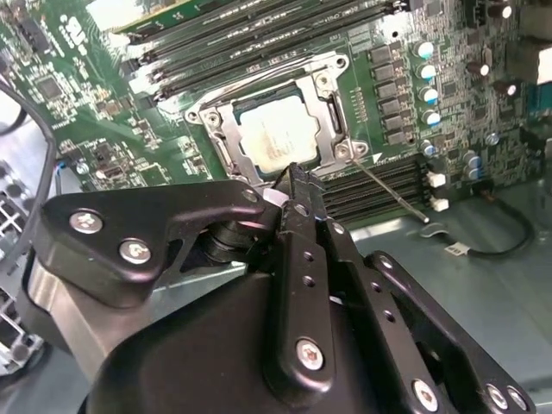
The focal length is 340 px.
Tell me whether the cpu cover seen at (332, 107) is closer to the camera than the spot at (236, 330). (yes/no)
No.
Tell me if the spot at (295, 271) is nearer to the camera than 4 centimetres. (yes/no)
No.
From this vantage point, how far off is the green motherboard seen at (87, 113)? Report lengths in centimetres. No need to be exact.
21 centimetres.
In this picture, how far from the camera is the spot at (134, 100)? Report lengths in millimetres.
208 millimetres.
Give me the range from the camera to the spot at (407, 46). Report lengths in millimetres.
190 millimetres.
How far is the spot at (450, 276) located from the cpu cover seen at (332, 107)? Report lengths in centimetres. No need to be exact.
12 centimetres.
